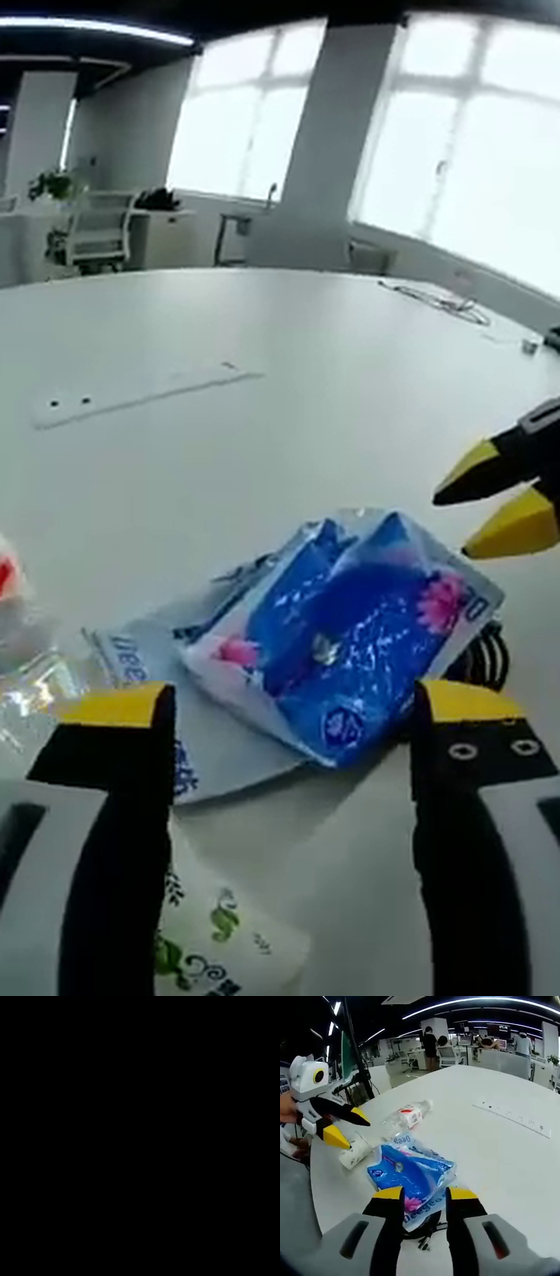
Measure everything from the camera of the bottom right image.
Does the gap between the lens and the white wrapped roll @ 355,1150 exceed 50 centimetres? Return JSON. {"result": false}
camera to the long white power strip @ 513,1118 distance pls
Measure in cm. Round it. Return JSON. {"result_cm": 30}
please estimate depth for the point at 425,1060
Measure in cm. Round it. Return JSON. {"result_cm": 346}
So how far away from us is the point at 374,1129 in this picture (cm)? Round it. Return JSON. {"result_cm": 38}
